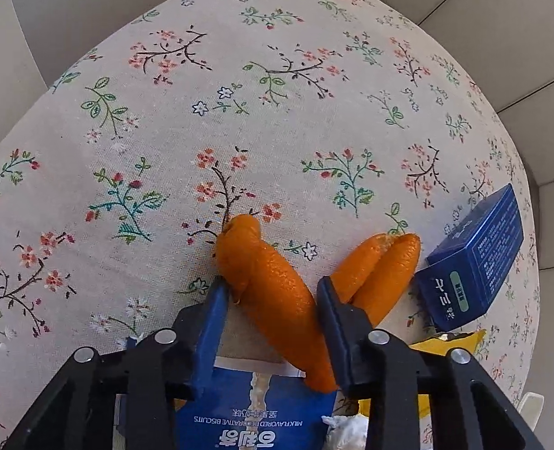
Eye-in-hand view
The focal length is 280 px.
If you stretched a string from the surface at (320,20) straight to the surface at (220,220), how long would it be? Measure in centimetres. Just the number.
19
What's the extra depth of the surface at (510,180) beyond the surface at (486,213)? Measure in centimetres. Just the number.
10
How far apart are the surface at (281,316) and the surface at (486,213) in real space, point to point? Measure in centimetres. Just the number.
17
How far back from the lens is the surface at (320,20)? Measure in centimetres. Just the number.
19
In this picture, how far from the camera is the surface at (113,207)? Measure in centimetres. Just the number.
12
